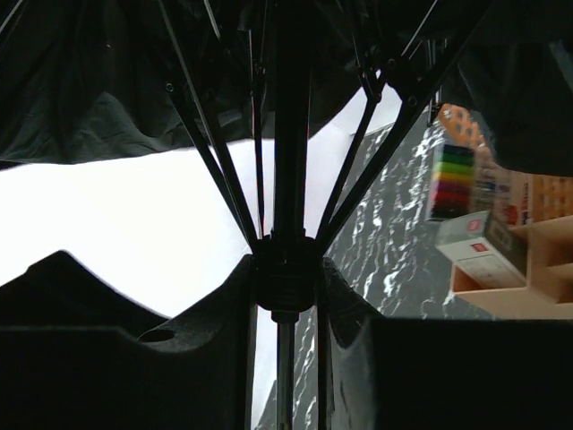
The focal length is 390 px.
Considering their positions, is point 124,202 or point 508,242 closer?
point 508,242

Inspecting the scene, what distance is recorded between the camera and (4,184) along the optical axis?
675 mm

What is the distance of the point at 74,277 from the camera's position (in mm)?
219

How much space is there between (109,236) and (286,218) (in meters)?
0.69

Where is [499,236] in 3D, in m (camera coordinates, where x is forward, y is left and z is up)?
(0.346, -0.197, -0.020)

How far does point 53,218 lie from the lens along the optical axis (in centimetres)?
70.0

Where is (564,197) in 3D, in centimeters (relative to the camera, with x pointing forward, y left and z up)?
(40.0, -30.2, 1.9)

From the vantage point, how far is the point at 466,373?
1.20 inches

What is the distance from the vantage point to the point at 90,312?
8.12 inches

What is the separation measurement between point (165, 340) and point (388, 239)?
62.9 cm

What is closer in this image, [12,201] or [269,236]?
[269,236]

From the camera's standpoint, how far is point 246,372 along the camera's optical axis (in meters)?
0.10

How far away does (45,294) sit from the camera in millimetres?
208

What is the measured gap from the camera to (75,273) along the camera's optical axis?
22.1 cm

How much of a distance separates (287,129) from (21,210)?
0.73 meters

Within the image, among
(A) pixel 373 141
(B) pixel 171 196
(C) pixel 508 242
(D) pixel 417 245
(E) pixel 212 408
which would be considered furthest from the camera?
(A) pixel 373 141

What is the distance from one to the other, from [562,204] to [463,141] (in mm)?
128

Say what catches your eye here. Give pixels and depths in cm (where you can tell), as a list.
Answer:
- black hub (287, 264): 12.8 cm
- umbrella (64, 90)
